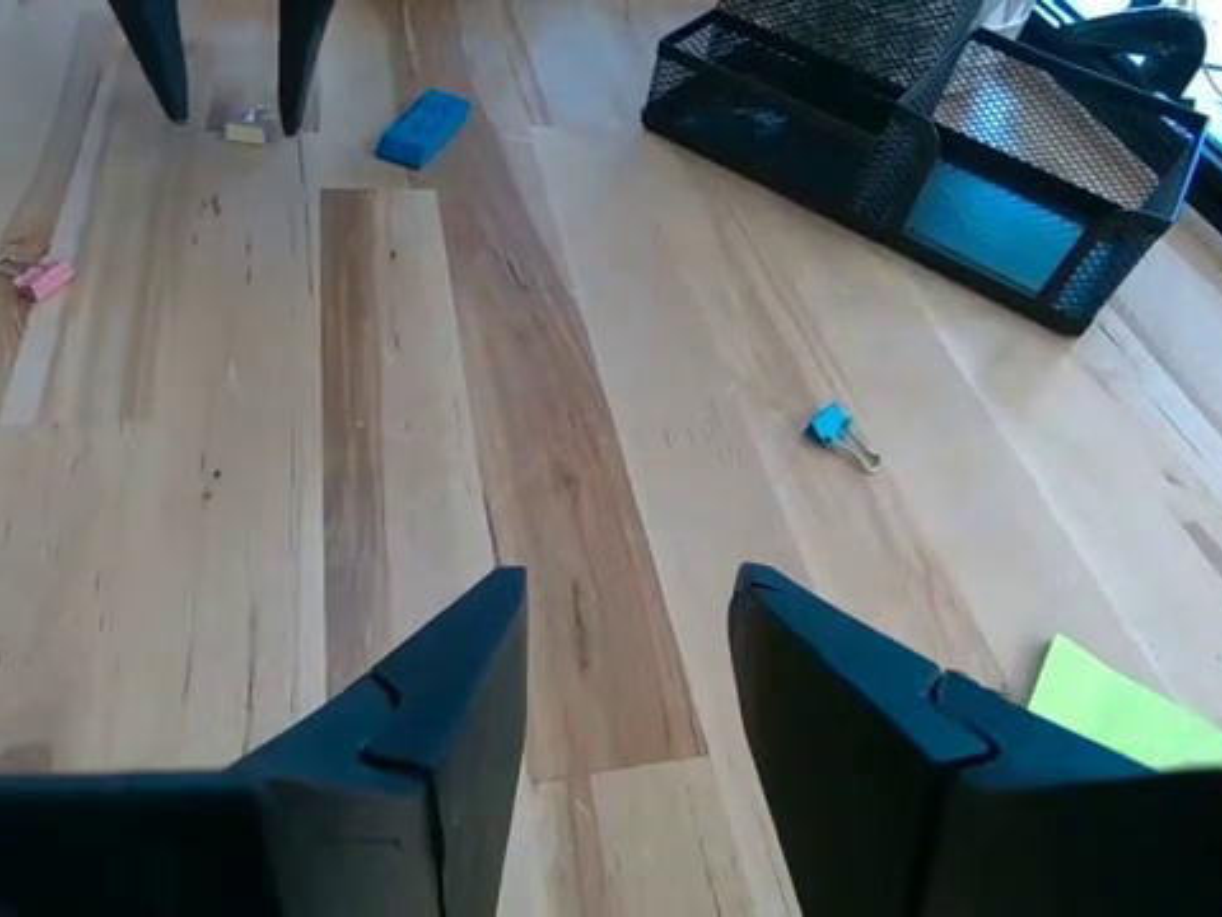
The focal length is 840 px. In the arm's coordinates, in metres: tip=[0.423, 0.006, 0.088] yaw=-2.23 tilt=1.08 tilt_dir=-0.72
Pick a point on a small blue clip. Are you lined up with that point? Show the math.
Small blue clip: pixel (831, 426)
Spot straight below the gripper: (560, 836)
Gap right in the image ≈ 0.084 m
Gap up in the image ≈ 0.125 m
Image right, in the arm's axes = (cos(yaw), sin(yaw)) = (cos(-2.23), sin(-2.23)) = (-0.612, -0.790)
Image up, in the arm's axes = (-sin(yaw), cos(yaw)) = (0.790, -0.612)
Move = gap right × image right + gap up × image up = 0.084 × (-0.612, -0.790) + 0.125 × (0.790, -0.612) = (0.047, -0.143) m
Target = tip + move = (0.423, 0.006) + (0.047, -0.143) = (0.470, -0.137) m
Distance to move = √(0.047² + (-0.143)²) = 0.151 m
Lined up (within 0.02 m)? 0.151 ≥ 0.02, so no
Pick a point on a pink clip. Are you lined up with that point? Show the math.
Pink clip: pixel (42, 281)
Spot straight below the gripper: (560, 836)
Gap right in the image ≈ -0.170 m
Gap up in the image ≈ 0.158 m
Image right, in the arm's axes = (cos(yaw), sin(yaw)) = (cos(-2.23), sin(-2.23)) = (-0.612, -0.790)
Image up, in the arm's axes = (-sin(yaw), cos(yaw)) = (0.790, -0.612)
Move = gap right × image right + gap up × image up = -0.170 × (-0.612, -0.790) + 0.158 × (0.790, -0.612) = (0.229, 0.038) m
Target = tip + move = (0.423, 0.006) + (0.229, 0.038) = (0.652, 0.044) m
Distance to move = √(0.229² + 0.038²) = 0.232 m
Lined up (within 0.02 m)? 0.232 ≥ 0.02, so no
